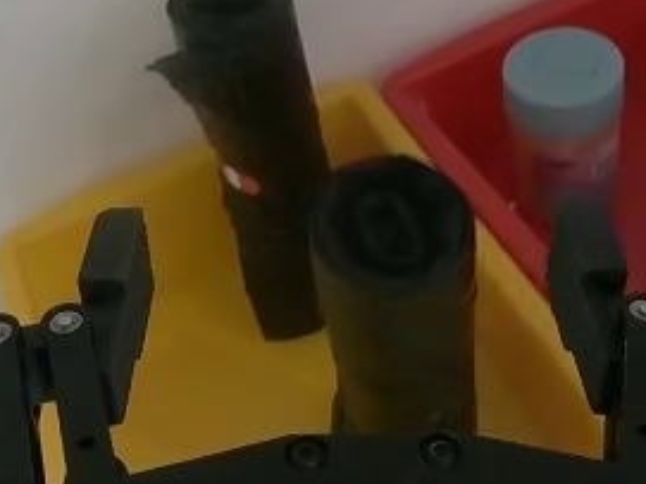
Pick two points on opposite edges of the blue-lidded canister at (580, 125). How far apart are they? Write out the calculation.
Real size ≈ 4.3 cm
Endpoints: (511, 125), (618, 125)
Size in the image = 618 − 511 = 107 px
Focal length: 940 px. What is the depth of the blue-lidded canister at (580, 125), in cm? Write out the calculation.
Depth = focal length × real size ÷ size in the image = 940 × 4.3 ÷ 107 = 37.8 cm
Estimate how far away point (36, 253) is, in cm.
40.3
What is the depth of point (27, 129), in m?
0.371
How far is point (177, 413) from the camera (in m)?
0.407
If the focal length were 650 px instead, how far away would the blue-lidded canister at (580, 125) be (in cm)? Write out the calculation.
Depth = focal length × real size ÷ size in the image = 650 × 4.3 ÷ 107 = 26.1 cm
